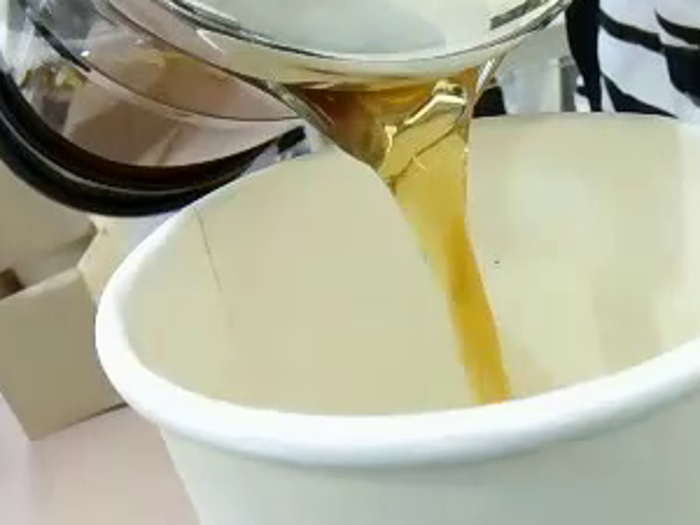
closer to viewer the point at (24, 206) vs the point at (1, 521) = The point at (1, 521)
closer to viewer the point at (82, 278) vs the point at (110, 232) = The point at (82, 278)
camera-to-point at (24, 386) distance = 50.4 centimeters
